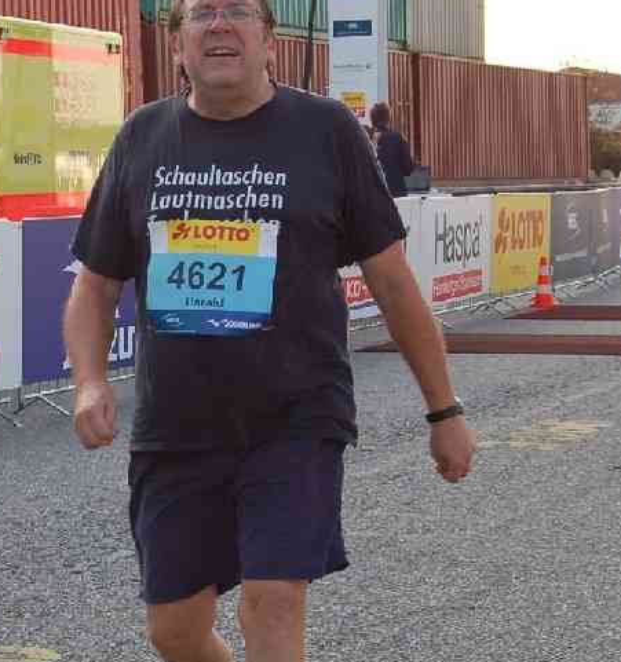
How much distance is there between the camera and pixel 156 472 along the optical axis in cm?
406

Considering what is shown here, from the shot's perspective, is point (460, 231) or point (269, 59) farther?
point (460, 231)

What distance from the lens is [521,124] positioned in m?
49.3

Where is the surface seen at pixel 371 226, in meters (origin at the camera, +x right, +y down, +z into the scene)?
(0.12, -0.21, 4.06)

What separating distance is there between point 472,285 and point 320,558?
1554 cm

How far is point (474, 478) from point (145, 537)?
5458 millimetres

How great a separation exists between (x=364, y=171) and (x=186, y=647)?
41.7 inches

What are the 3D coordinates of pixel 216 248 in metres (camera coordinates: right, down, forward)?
(-0.19, -0.16, 3.97)

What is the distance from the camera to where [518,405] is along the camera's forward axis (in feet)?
40.3

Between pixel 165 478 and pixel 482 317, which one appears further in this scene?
pixel 482 317

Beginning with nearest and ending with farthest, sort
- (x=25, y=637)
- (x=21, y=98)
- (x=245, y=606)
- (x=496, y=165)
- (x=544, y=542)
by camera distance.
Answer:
(x=245, y=606) → (x=25, y=637) → (x=544, y=542) → (x=21, y=98) → (x=496, y=165)

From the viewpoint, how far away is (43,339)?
479 inches

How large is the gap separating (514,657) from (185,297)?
236cm

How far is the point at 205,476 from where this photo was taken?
4.00 m

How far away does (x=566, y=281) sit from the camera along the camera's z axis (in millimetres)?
22555

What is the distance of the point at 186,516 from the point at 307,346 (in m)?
0.42

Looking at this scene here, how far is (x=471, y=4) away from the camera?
5097cm

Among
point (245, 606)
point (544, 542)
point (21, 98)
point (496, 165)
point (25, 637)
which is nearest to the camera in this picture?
point (245, 606)

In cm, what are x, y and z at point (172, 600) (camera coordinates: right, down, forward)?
(-28, 55, 406)

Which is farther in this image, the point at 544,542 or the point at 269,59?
the point at 544,542

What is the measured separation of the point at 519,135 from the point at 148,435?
150 ft

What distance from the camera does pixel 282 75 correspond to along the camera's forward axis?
3579 centimetres

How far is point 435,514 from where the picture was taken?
27.7 feet
